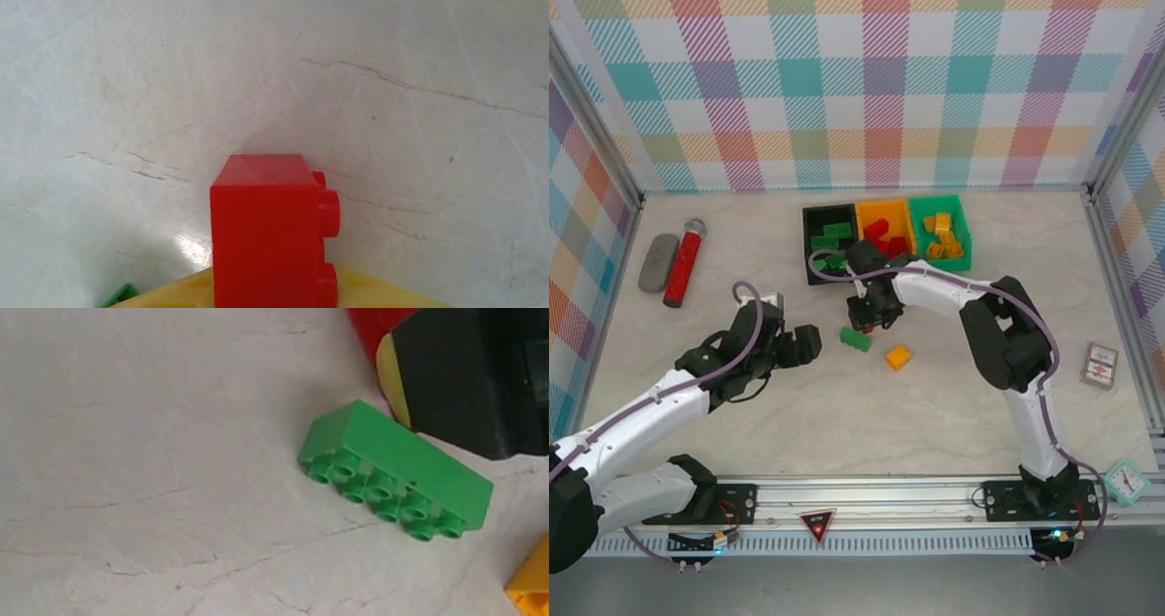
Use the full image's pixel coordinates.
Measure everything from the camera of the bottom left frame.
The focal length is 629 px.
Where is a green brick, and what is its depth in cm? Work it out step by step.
Location: (396, 471)
Opposite edges: (311, 424), (481, 523)
Size in the image = √((481 - 311)² + (523 - 424)²) = 197 px
Real size ≈ 7.1 cm
Depth = focal length · real size / size in the image = 629 · 7.1 / 197 = 22.7 cm
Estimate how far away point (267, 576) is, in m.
0.224
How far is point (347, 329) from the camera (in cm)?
26.1
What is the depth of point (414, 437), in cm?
22.1
